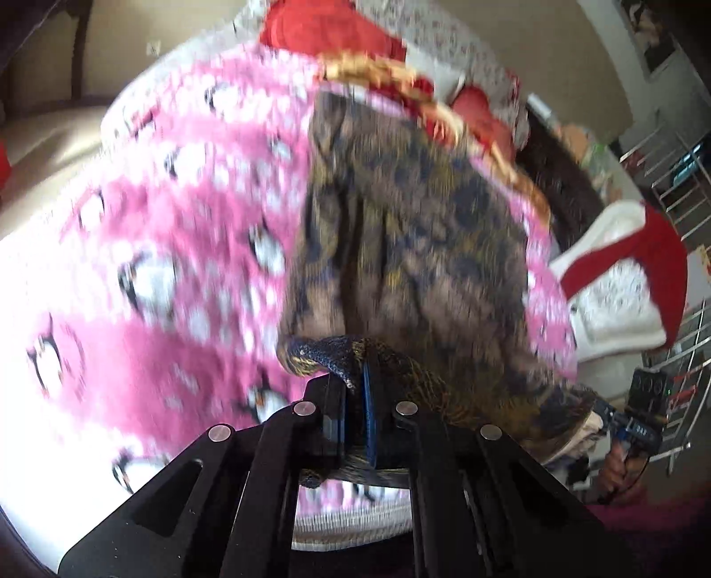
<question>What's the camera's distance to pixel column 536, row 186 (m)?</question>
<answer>1.173 meters.</answer>
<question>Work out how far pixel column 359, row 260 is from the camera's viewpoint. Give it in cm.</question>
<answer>28.4 centimeters.</answer>
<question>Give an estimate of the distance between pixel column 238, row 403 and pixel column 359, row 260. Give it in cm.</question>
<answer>18.1 centimeters.</answer>
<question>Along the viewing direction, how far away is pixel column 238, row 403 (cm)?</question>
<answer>17.4 centimeters.</answer>
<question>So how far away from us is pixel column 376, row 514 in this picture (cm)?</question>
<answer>18.1 centimeters.</answer>
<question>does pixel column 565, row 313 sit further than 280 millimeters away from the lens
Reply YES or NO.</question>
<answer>YES.</answer>
